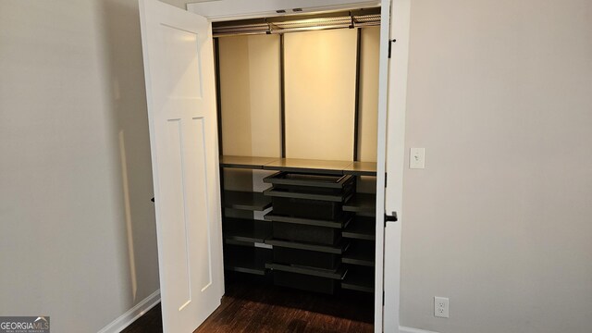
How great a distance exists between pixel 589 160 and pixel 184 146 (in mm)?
2009

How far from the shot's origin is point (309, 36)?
275cm

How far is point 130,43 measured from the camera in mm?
2145

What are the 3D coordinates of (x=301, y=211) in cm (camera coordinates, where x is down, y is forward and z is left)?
(31, 250, -4)

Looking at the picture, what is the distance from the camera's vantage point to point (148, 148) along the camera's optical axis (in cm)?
231

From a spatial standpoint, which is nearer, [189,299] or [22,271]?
[22,271]

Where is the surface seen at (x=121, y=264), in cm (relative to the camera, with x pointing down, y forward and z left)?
(58, 215, 104)

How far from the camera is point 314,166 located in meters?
2.48

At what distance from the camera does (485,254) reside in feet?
6.08

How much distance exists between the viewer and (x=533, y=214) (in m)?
1.76

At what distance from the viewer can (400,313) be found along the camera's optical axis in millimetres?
2029

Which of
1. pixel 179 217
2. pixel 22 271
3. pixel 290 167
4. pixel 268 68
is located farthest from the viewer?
pixel 268 68

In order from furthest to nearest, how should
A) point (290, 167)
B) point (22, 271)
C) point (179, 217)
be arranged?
1. point (290, 167)
2. point (179, 217)
3. point (22, 271)

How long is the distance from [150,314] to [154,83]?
1.49 m

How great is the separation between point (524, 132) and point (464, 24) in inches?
23.3

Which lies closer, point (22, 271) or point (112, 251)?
point (22, 271)

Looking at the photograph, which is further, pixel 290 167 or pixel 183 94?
pixel 290 167

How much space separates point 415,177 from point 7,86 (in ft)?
6.32

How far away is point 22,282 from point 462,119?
219cm

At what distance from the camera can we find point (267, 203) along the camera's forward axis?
2.66 metres

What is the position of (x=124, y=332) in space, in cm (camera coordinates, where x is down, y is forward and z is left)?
(98, 213, 101)

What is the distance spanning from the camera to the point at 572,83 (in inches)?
64.3

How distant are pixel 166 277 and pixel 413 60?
1.69 metres
